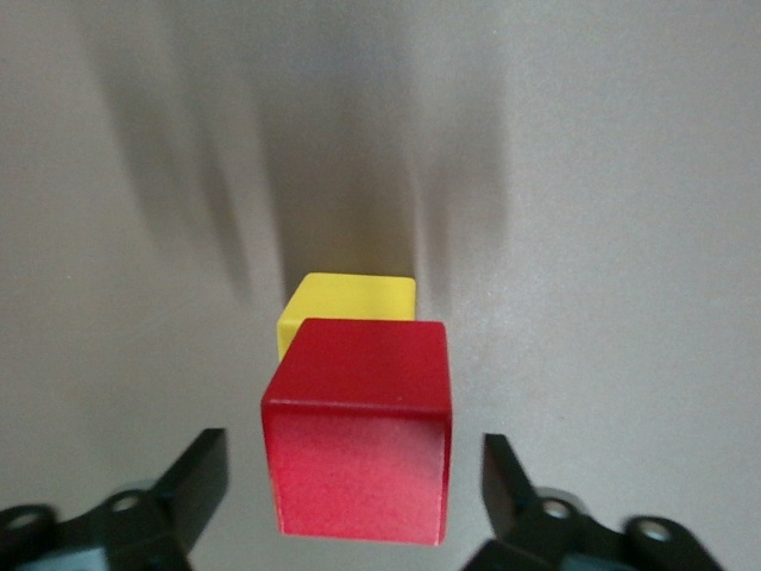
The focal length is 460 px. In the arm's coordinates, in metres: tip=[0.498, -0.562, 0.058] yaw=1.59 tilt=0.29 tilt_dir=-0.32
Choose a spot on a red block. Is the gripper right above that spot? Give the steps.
Red block: pixel (358, 399)
Spot straight below the gripper: (354, 464)
Gap right in the image ≈ 0.007 m
Gap up in the image ≈ 0.046 m
Image right, in the arm's axes = (cos(yaw), sin(yaw)) = (cos(1.59), sin(1.59)) = (-0.019, 1.000)
Image up, in the arm's axes = (-sin(yaw), cos(yaw)) = (-1.000, -0.019)
Move = gap right × image right + gap up × image up = 0.007 × (-0.019, 1.000) + 0.046 × (-1.000, -0.019) = (-0.046, 0.006) m
Goal = tip + move = (0.498, -0.562) + (-0.046, 0.006) = (0.452, -0.556) m
Length of the move = √((-0.046)² + 0.006²) = 0.046 m
Lined up (within 0.02 m)? 0.046 ≥ 0.02, so no
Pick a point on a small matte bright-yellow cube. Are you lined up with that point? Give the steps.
Small matte bright-yellow cube: pixel (331, 296)
Spot straight below the gripper: (354, 464)
Gap right in the image ≈ -0.014 m
Gap up in the image ≈ 0.049 m
Image right, in the arm's axes = (cos(yaw), sin(yaw)) = (cos(1.59), sin(1.59)) = (-0.019, 1.000)
Image up, in the arm's axes = (-sin(yaw), cos(yaw)) = (-1.000, -0.019)
Move = gap right × image right + gap up × image up = -0.014 × (-0.019, 1.000) + 0.049 × (-1.000, -0.019) = (-0.049, -0.015) m
Goal = tip + move = (0.498, -0.562) + (-0.049, -0.015) = (0.449, -0.577) m
Length of the move = √((-0.049)² + (-0.015)²) = 0.051 m
Lined up (within 0.02 m)? 0.051 ≥ 0.02, so no
